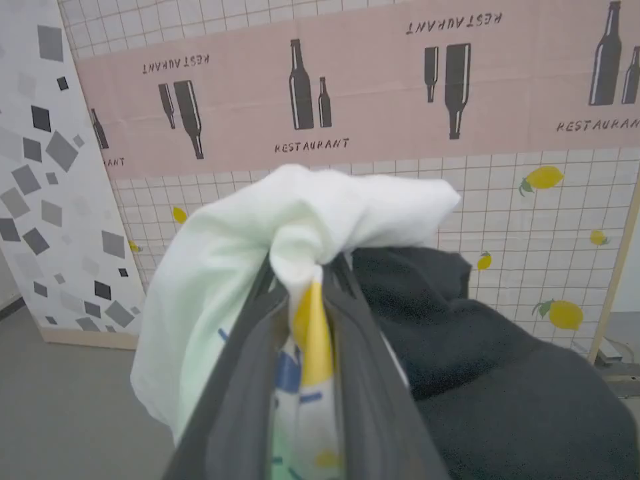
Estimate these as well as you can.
Estimate, in the real 3D scene, the distance from the spot at pixel (229, 161) to the spot at pixel (163, 121). Use a full sentence.
The direct distance between the spot at pixel (229, 161) and the spot at pixel (163, 121) works out to 7.4 in.
Give me the range from the camera to the spot at pixel (163, 121). Use a full sentence.
The depth of the spot at pixel (163, 121) is 30.2 in.
depth of the spot at pixel (599, 222)
Use a full sentence.
From where the picture was taken, the spot at pixel (599, 222) is about 30.0 in away.
The spot at pixel (4, 143) and the spot at pixel (613, 231): distance? Use a full sentence.
The spot at pixel (4, 143) and the spot at pixel (613, 231) sit about 62.7 in from each other.
